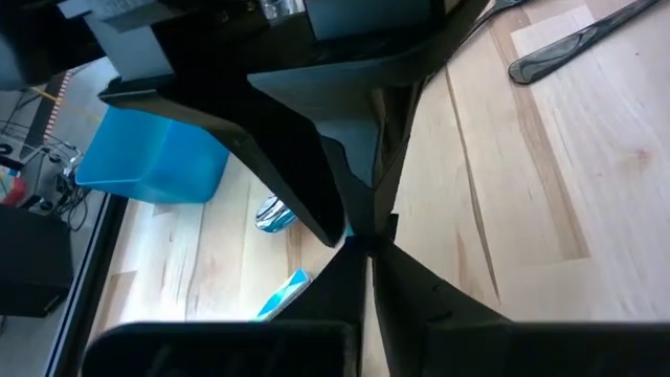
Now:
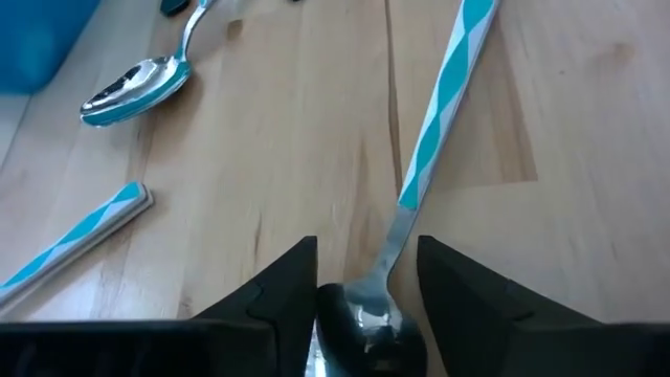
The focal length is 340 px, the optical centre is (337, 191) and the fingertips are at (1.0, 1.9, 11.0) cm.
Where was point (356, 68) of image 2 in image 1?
[444, 179]
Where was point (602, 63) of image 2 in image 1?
[629, 164]
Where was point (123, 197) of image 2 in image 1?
[295, 281]
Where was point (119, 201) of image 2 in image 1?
[294, 283]
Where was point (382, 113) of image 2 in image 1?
[469, 213]
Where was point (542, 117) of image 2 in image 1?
[588, 209]
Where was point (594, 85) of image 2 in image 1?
[625, 182]
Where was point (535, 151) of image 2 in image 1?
[586, 235]
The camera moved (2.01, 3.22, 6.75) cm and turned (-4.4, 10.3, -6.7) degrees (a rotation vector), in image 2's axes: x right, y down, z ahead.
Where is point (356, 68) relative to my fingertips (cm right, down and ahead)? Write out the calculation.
Same point in image 1: (444, 179)
Lens distortion: small
Without the rotation = (444, 179) rotated by (4.4, -10.3, 6.7) degrees = (382, 162)
Parallax in y = 162 - 68 = 94 px
Pixels from centre = 162 - 191 = -29 px
Depth = (focal length * move down - pixels from centre * move ahead) / parallax = (340 * 3.22 - (-29) * 6.75) / 94 = (1094.8 - (-195.75)) / 94 = 1290.55 / 94 = 13.7 cm
Right of the camera = (x - centre x) * depth / focal length = (356 - 337) * 13.7 / 340 = 0.8 cm
Down from the camera = (y - centre y) * depth / focal length = (68 - 191) * 13.7 / 340 = -5.0 cm
Offset = (right, down, depth) - fingertips = (0.8, -5.0, 13.7) - (1.0, 1.9, 11.0) = (-0.2, -6.9, 2.7) cm
Would closing now pinch that exact spot? no
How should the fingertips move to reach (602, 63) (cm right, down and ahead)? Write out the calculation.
Same point in image 1: (629, 164)
Lens distortion: small
Without the rotation = (629, 164) rotated by (4.4, -10.3, 6.7) degrees = (540, 170)
Parallax in y = 170 - 63 = 107 px
Pixels from centre = 170 - 191 = -21 px
Depth = (focal length * move down - pixels from centre * move ahead) / parallax = (340 * 3.22 - (-21) * 6.75) / 107 = (1094.8 - (-141.75)) / 107 = 1236.55 / 107 = 11.6 cm
Right of the camera ~ 9.2 cm
Down from the camera ~ -4.4 cm
Offset = (right, down, depth) - fingertips = (9.2, -4.4, 11.6) - (1.0, 1.9, 11.0) = (8.2, -6.3, 0.6) cm
Would closing now pinch that exact spot? no
